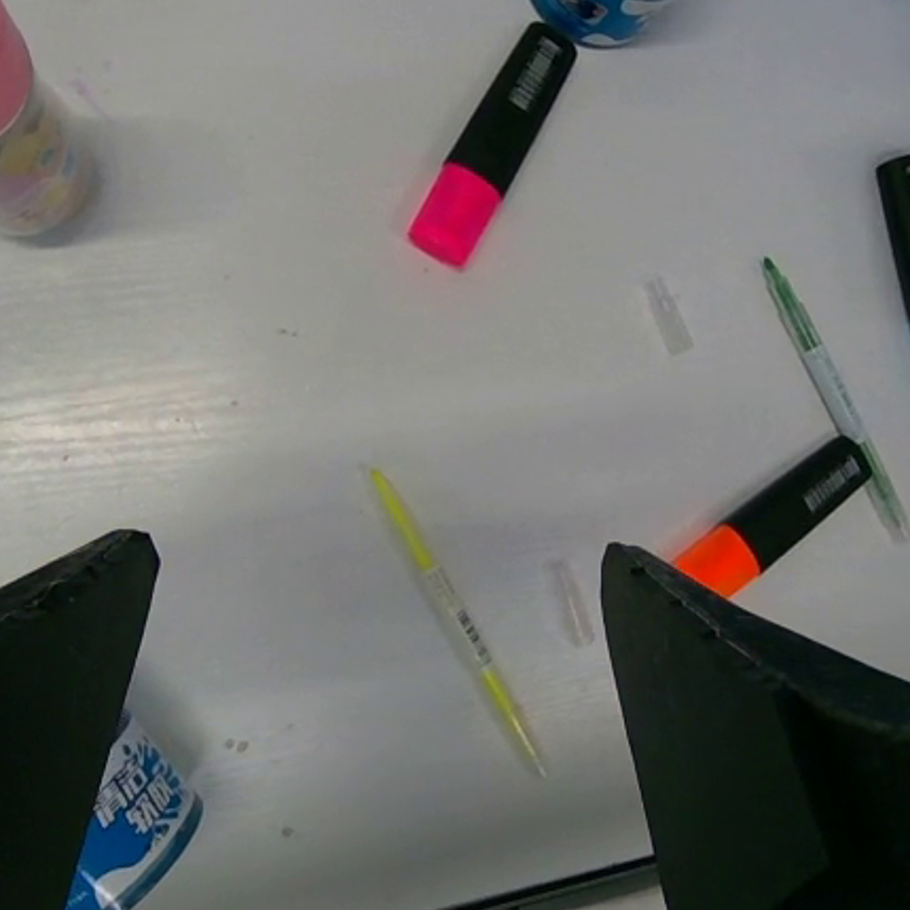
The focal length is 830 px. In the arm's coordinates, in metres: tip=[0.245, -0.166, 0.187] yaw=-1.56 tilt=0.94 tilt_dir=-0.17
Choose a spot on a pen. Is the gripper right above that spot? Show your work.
Pen: pixel (794, 316)
Spot straight below the gripper: (281, 521)
Gap right in the picture ~ 0.223 m
Gap up in the picture ~ 0.091 m
Picture right, in the arm's axes = (cos(yaw), sin(yaw)) = (cos(-1.56), sin(-1.56)) = (0.011, -1.000)
Picture up, in the arm's axes = (-sin(yaw), cos(yaw)) = (1.000, 0.011)
Move = gap right * picture right + gap up * picture up = 0.223 * (0.011, -1.000) + 0.091 * (1.000, 0.011) = (0.093, -0.222) m
New position = tip + move = (0.245, -0.166) + (0.093, -0.222) = (0.338, -0.388) m
Length of the move = sqrt(0.093**2 + (-0.222)**2) = 0.241 m
Lined up (within 0.02 m)? 0.241 >= 0.02, so no
